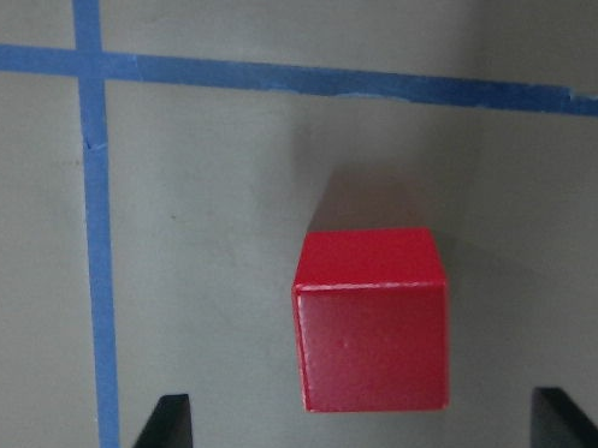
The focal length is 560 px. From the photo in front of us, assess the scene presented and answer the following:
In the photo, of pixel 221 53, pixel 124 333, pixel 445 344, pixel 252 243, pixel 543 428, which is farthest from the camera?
pixel 124 333

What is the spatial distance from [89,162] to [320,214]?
0.307 feet

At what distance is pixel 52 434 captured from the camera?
272 millimetres

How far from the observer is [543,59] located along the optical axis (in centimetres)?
19.2

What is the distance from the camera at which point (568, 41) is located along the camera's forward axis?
0.189 meters

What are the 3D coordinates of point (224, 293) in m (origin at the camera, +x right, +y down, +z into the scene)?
(-0.031, 0.029, 0.237)

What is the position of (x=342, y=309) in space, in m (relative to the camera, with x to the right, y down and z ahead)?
(0.014, 0.027, 0.177)

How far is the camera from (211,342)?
0.246 meters

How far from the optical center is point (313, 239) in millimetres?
215

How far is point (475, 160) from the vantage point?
0.207 meters

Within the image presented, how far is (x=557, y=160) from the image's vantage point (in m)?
0.204

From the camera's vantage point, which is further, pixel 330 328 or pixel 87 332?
pixel 87 332

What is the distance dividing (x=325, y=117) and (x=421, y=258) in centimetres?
6.3

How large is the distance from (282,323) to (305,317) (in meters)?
0.062

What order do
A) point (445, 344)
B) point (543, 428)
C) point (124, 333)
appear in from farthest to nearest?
point (124, 333) → point (445, 344) → point (543, 428)

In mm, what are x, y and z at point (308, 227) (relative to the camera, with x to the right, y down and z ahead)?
(4, 1, 223)

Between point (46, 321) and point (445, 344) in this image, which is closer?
point (445, 344)

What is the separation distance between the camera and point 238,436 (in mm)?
262

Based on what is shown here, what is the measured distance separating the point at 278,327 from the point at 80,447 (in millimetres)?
119

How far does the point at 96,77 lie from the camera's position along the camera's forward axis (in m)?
0.210

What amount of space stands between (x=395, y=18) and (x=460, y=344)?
13.4 centimetres

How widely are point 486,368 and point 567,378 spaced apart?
3.4 cm

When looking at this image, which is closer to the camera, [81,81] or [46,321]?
[81,81]
